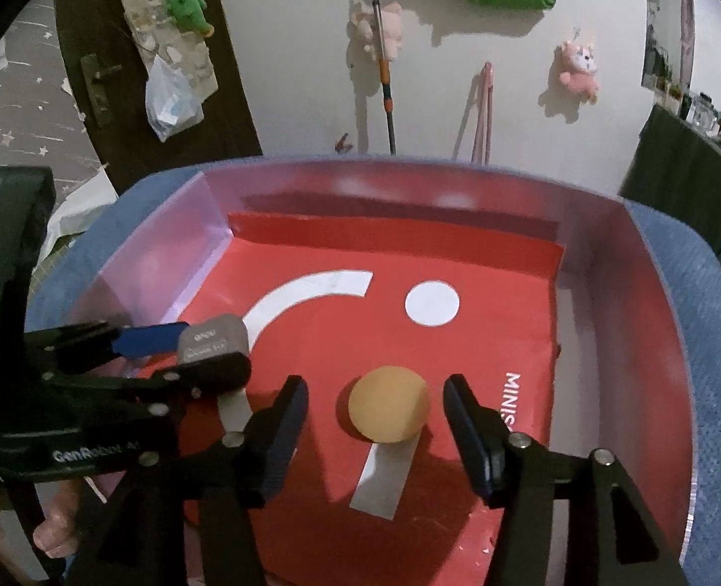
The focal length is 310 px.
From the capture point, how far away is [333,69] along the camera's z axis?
1027 mm

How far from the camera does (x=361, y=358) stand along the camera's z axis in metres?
0.17

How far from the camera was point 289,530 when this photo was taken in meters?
0.11

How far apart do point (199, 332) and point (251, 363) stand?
0.132ft

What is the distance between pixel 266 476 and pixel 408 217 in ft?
0.56

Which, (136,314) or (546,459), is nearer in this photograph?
(546,459)

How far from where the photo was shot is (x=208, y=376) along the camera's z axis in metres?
0.13

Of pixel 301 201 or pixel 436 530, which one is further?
pixel 301 201

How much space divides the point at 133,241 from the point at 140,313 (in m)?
0.06

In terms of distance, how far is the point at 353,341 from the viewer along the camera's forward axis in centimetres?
17.5

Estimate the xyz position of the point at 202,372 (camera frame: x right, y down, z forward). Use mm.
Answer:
(-77, 38, 130)

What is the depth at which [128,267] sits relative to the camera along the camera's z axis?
177 millimetres

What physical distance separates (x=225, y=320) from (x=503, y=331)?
16.7cm

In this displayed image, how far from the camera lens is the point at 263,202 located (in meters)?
0.23

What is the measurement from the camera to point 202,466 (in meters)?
0.06

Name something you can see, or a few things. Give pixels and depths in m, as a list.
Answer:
- puck [389,404]: 0.131 m

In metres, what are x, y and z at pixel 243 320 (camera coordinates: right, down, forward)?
(-0.080, 0.018, 0.197)
